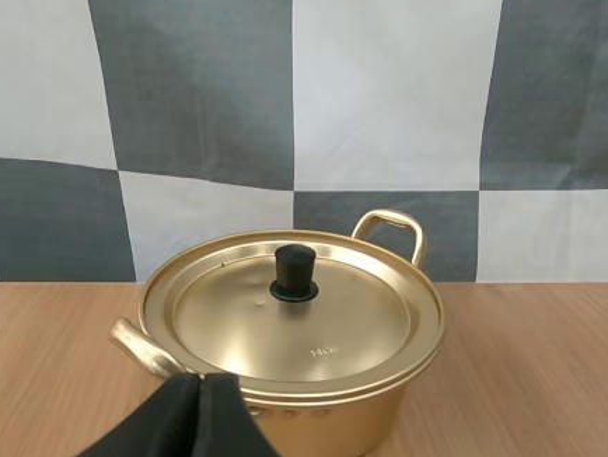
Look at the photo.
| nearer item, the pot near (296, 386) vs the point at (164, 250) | the pot near (296, 386) |
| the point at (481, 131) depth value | 45.9 cm |
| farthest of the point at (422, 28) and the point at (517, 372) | the point at (422, 28) |
